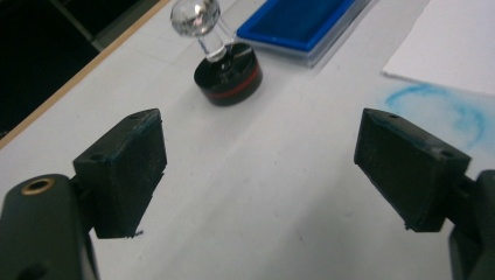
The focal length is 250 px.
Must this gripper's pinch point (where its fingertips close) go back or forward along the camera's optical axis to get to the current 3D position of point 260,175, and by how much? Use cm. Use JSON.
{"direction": "forward", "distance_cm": 4.9}

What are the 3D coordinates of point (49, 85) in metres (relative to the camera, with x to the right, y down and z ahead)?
(-1.102, -0.305, 1.397)

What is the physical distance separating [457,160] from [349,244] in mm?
68

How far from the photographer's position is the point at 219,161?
17.5 cm

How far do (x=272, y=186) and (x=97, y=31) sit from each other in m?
1.671

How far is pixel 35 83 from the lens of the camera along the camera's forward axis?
1358 mm

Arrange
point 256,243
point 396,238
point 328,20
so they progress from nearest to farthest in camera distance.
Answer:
1. point 396,238
2. point 256,243
3. point 328,20

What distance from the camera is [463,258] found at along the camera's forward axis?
6.1 centimetres

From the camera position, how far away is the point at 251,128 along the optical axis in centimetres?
18.1

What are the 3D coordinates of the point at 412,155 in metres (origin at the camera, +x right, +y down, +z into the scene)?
(0.049, 0.005, 0.074)

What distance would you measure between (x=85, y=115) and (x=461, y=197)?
1.081 ft

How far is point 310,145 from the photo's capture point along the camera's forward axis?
155 millimetres

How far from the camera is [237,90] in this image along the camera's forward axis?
19.1 centimetres

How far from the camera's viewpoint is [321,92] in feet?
0.574

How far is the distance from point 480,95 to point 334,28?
101 millimetres

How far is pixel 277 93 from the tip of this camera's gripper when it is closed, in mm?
90

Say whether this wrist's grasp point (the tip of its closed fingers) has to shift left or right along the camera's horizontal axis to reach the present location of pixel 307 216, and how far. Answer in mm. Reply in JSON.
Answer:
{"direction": "right", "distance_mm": 26}

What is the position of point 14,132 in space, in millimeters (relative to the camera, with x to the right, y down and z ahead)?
(-317, -11, 342)

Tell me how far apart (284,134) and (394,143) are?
0.293ft

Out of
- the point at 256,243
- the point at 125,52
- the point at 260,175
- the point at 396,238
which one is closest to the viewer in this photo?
the point at 396,238

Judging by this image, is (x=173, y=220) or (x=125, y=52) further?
(x=125, y=52)

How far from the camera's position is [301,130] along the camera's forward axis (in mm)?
164

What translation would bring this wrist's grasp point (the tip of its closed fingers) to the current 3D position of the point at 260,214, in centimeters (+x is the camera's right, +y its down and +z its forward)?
(0.3, 4.6, 3.4)

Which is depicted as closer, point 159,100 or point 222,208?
point 222,208

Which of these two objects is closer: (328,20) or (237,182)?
(237,182)

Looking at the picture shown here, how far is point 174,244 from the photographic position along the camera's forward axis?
0.496 feet
